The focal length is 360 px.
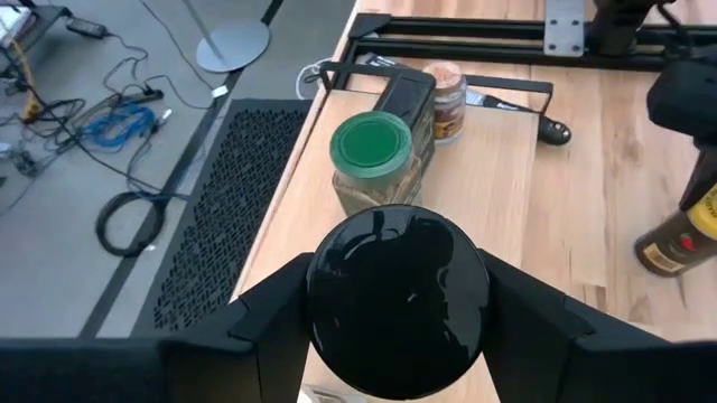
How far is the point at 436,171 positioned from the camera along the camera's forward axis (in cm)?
30.5

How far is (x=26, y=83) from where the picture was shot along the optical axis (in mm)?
1927

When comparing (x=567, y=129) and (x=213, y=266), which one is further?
(x=213, y=266)

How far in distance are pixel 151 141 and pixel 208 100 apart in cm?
32.6

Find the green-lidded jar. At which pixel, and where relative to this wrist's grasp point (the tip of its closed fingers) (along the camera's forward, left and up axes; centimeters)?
(372,148), offset (8.5, 0.4, 5.0)

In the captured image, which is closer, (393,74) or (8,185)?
(393,74)

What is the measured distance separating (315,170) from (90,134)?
1946mm

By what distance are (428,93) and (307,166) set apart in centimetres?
13.3

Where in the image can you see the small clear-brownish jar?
(448,94)

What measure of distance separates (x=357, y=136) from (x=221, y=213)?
58.8 cm

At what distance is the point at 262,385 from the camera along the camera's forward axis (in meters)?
0.061

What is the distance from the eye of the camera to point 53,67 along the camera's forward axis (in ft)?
6.845

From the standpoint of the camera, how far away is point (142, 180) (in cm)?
156.8

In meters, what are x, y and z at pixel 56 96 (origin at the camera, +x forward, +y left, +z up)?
(1.951, 1.658, 0.591)

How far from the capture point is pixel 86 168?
165.8cm

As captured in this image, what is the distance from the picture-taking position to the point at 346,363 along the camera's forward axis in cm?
8.3

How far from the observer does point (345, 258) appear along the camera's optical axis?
0.284ft

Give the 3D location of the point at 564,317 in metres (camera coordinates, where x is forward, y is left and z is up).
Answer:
(0.065, -0.036, -0.020)

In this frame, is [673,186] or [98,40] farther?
[98,40]
